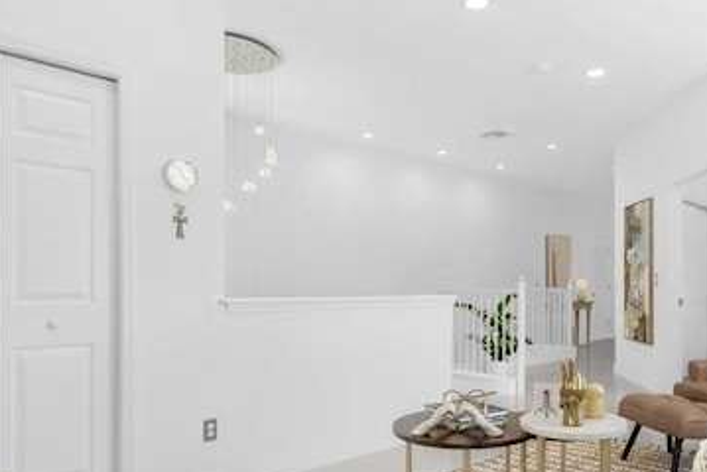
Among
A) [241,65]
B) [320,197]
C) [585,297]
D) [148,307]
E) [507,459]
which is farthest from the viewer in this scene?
[585,297]

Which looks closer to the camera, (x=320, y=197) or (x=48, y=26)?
(x=48, y=26)

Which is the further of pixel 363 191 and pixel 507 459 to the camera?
pixel 363 191

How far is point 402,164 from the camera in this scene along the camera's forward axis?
8.29 meters

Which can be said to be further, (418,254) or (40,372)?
(418,254)

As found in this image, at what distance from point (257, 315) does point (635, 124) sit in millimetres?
4933

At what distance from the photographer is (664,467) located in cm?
325

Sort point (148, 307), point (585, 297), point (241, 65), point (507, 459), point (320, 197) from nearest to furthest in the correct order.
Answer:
point (507, 459) < point (148, 307) < point (241, 65) < point (320, 197) < point (585, 297)

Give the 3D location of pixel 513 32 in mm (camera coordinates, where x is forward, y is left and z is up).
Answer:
(4359, -1117, 1393)

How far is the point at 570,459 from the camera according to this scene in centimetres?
349

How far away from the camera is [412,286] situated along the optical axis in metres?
8.31

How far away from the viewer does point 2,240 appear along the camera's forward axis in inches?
113

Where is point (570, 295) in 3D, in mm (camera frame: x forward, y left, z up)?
(8673, -3155, -866)

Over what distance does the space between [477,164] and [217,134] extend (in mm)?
5715

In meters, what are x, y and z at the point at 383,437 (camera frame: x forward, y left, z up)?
(4.06, -0.20, -1.35)

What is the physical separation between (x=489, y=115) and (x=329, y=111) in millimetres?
1580

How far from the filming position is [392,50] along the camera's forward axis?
189 inches

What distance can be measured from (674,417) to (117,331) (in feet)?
9.10

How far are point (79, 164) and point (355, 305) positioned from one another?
1.71 meters

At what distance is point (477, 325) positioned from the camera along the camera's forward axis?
7693 mm

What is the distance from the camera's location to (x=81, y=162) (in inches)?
122

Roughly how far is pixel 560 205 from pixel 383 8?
7.41 m

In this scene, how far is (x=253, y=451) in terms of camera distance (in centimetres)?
343
